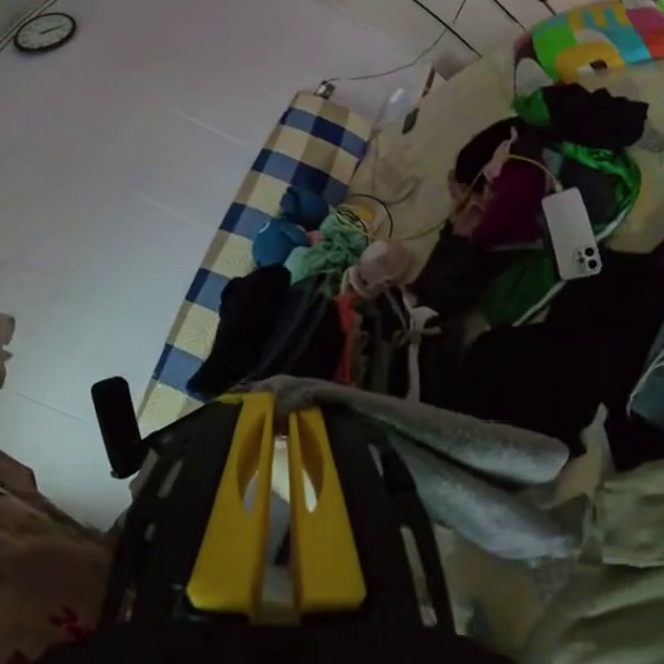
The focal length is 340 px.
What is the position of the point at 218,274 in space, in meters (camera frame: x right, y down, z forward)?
(-0.376, -0.203, 1.114)

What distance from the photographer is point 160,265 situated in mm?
1086

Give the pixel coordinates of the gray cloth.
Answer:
[461, 462]

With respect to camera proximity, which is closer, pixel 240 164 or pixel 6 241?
pixel 6 241

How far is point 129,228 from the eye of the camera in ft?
3.455

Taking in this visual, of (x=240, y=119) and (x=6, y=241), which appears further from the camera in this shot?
(x=240, y=119)

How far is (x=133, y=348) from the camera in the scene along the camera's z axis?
1016 mm

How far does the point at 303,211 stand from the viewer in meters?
1.094

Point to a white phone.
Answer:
[573, 230]

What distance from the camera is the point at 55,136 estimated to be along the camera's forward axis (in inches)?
37.30

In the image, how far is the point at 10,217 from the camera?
0.854 meters

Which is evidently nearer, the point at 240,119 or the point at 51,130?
the point at 51,130

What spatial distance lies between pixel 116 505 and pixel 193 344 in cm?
64.0

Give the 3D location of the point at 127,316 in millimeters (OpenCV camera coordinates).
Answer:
(-677, -73, 1021)

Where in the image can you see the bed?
(486, 583)

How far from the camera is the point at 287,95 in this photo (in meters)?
1.451

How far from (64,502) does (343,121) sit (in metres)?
1.965

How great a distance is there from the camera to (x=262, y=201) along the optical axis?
1231 millimetres

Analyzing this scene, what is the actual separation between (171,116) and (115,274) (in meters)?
0.714

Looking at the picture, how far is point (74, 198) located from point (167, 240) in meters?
0.398
